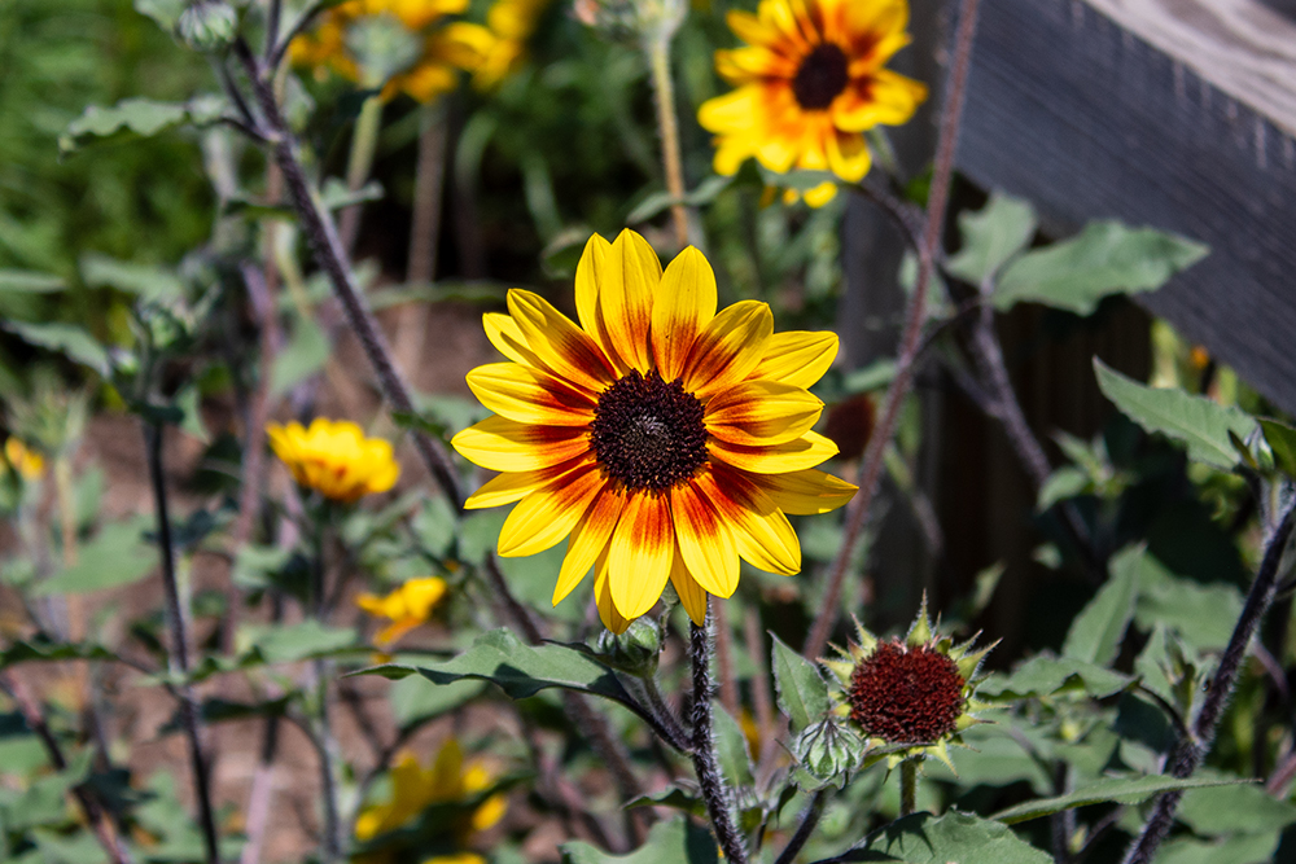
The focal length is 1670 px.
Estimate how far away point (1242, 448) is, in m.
0.440
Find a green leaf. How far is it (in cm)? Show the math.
Position in the image: (526, 667)
Edge pixels: (371, 670), (620, 683)
Size in pixels = sqrt((620 - 371)**2 + (683 - 670)**2) = 249 px
Real size ~ 6.1 cm
Distance from the camera = focal length * real size / size in pixels = 1670 * 6.1 / 249 = 40.9 cm
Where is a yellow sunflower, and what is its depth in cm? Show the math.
Position in the image: (651, 433)
Edge pixels: (487, 316), (798, 553)
Size in pixels = sqrt((798 - 487)**2 + (553 - 316)**2) = 391 px
Real size ~ 9.5 cm
Distance from the camera = focal length * real size / size in pixels = 1670 * 9.5 / 391 = 40.6 cm
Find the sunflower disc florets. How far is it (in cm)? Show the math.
Position in the image: (910, 689)
Edge pixels: (824, 665), (984, 706)
Size in pixels = sqrt((984 - 824)**2 + (706 - 665)**2) = 165 px
Real size ~ 4.2 cm
Distance from the camera = focal length * real size / size in pixels = 1670 * 4.2 / 165 = 42.5 cm
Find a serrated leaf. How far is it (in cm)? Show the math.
Position in the image: (1103, 795)
Edge pixels: (992, 816), (1240, 780)
Size in pixels = sqrt((1240 - 992)**2 + (816 - 780)**2) = 251 px
Real size ~ 6.1 cm
Distance from the camera = focal length * real size / size in pixels = 1670 * 6.1 / 251 = 40.6 cm
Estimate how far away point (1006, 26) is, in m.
0.635
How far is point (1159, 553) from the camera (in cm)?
61.1
